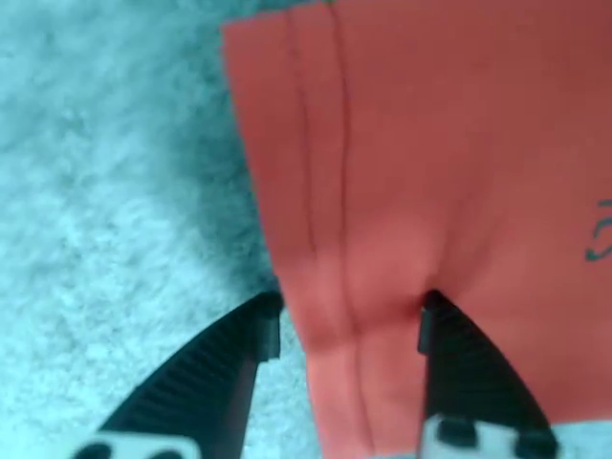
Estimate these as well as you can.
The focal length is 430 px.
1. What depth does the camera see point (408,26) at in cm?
11.1 cm.
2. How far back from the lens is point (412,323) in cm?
14.3 cm.
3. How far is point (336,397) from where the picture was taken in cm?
16.3 cm.
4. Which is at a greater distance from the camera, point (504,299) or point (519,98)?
Point (504,299).
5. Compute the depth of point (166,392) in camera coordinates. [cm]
9.2 cm.
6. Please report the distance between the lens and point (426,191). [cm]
12.3 cm.
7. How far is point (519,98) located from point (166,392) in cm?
11.8 cm.
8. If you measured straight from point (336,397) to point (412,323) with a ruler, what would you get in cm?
4.5 cm.
